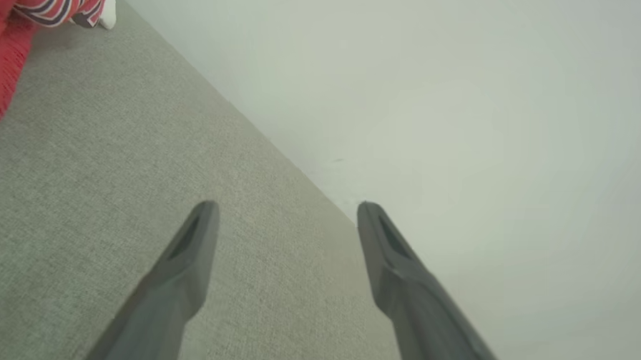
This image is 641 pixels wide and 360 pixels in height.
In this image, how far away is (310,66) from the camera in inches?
23.06

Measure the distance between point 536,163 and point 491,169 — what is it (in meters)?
0.08

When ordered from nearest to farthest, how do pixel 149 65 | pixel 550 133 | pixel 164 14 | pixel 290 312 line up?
pixel 290 312, pixel 149 65, pixel 164 14, pixel 550 133

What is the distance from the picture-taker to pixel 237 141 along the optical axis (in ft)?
1.21

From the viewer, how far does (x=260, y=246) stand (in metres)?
0.28

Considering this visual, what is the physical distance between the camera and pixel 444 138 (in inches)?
26.25

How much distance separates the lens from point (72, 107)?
209 mm

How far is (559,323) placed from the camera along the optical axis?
0.94 meters

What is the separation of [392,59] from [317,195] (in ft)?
0.89

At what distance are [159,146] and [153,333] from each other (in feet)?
0.73

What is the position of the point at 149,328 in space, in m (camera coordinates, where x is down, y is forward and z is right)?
(0.029, 0.062, -0.033)

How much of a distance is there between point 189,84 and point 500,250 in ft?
2.46

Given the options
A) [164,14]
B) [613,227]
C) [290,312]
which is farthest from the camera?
[613,227]

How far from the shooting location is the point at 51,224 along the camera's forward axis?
15.8cm

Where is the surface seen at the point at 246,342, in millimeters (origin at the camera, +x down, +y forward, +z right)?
(107, 216, -48)

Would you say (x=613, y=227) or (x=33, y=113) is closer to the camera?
(x=33, y=113)

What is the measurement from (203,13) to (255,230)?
0.41 m

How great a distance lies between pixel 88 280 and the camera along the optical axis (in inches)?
6.24

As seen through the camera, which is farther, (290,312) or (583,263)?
(583,263)

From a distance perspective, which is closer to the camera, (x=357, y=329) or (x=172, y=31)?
(x=357, y=329)

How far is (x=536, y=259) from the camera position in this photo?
0.83 metres

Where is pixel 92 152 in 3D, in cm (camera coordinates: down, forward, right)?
(-1.8, 20.2, -14.5)

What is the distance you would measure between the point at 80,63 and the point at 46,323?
19.4cm
